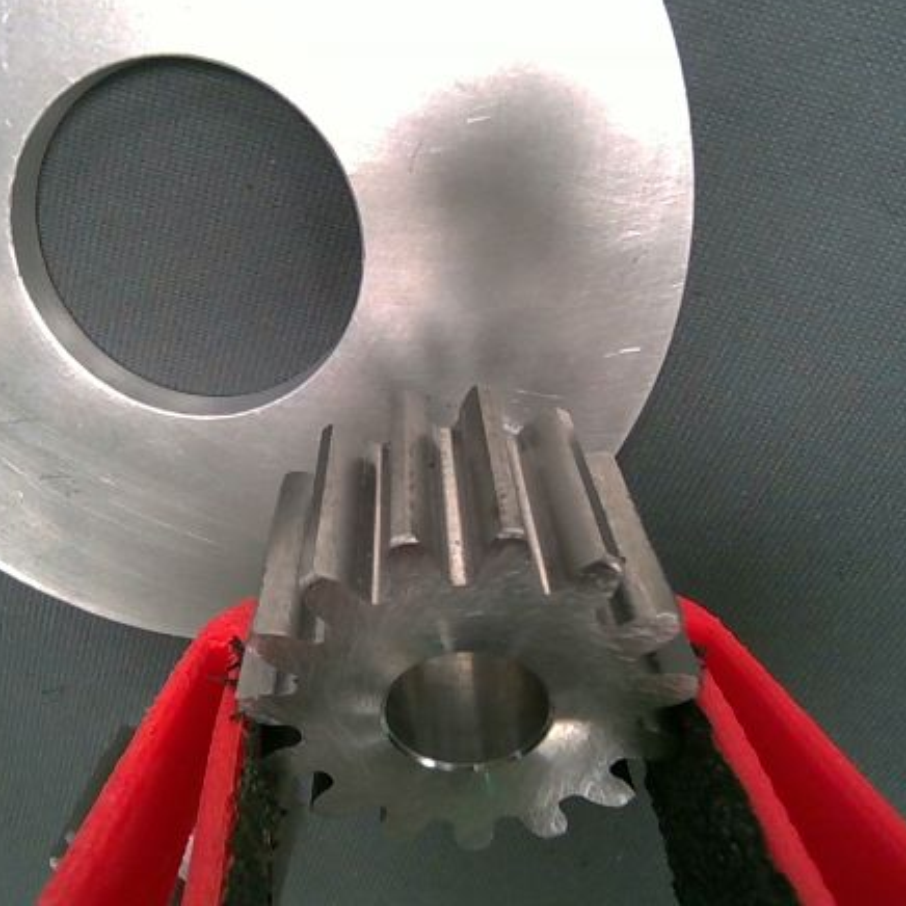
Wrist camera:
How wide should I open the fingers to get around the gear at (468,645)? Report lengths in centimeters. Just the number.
4.1
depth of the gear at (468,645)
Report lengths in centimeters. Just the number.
7.2
